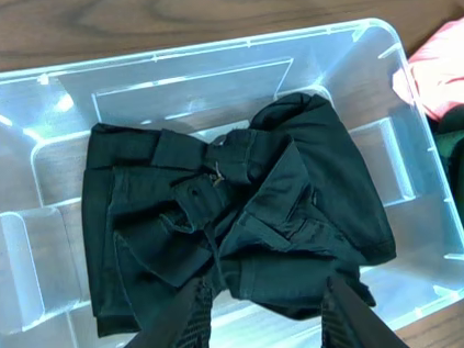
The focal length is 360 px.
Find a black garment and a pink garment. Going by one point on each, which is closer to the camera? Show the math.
Black garment: pixel (251, 211), depth ≈ 32.9 cm
Pink garment: pixel (461, 64), depth ≈ 47.6 cm
Compare the depths: 32.9 < 47.6
Closer to the camera: black garment
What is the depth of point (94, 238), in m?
0.33
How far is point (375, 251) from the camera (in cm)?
37.9
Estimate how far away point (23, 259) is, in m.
0.28
